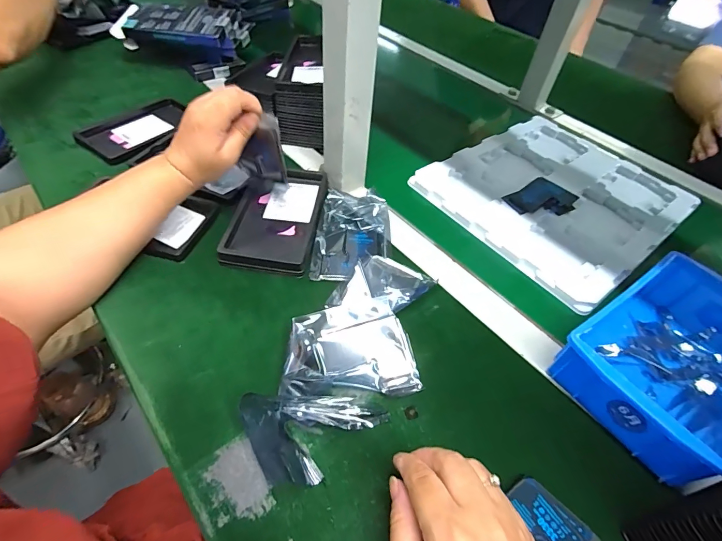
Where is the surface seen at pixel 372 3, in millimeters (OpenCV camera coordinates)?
(11, -251, 355)

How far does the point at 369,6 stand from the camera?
356 mm

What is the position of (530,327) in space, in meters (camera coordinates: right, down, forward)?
(0.179, 0.060, 0.394)

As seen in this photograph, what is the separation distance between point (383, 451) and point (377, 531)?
0.175 ft

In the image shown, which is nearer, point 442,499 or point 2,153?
point 442,499

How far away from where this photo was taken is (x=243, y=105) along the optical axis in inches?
14.77

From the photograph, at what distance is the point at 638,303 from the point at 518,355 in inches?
6.73

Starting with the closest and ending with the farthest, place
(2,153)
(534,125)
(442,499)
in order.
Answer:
(442,499) < (534,125) < (2,153)

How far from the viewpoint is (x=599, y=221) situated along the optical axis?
507mm

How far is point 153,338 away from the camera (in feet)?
1.129

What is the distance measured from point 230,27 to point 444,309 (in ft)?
2.064

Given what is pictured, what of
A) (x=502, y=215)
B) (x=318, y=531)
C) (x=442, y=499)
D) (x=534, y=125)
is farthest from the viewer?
(x=534, y=125)

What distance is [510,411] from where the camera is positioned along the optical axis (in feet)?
1.098

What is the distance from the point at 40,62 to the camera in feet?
2.193

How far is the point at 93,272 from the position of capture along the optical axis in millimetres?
347

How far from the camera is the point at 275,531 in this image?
25.8cm

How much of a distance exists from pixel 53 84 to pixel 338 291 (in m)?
0.635

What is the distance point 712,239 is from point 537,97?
37.4cm

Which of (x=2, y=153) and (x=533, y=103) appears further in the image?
(x=2, y=153)

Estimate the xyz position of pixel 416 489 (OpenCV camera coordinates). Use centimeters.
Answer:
(3.2, 12.5, 21.2)

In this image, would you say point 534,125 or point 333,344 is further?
point 534,125

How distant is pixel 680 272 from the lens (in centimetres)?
39.3

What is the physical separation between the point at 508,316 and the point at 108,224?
0.410m
